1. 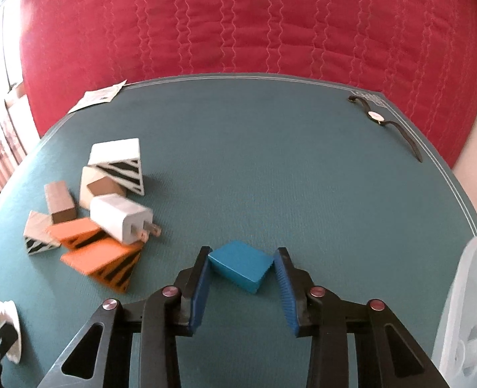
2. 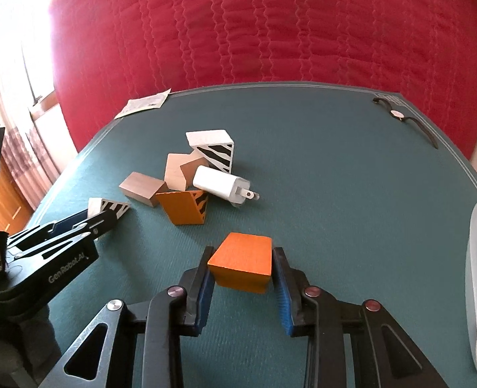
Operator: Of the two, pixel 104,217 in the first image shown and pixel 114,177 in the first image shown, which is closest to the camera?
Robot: It looks like pixel 104,217 in the first image shown is nearer.
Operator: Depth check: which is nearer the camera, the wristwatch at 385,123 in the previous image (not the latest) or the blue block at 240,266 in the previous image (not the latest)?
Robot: The nearer one is the blue block.
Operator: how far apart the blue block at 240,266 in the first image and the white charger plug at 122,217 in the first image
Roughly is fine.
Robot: Best guess: 3 inches.
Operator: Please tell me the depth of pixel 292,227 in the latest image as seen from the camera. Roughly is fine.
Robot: Pixel 292,227 in the latest image sits about 7 inches away.
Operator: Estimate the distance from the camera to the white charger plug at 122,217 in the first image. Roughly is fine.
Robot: 5 inches, roughly.
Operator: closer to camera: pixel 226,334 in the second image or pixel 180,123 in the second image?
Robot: Pixel 226,334 in the second image.
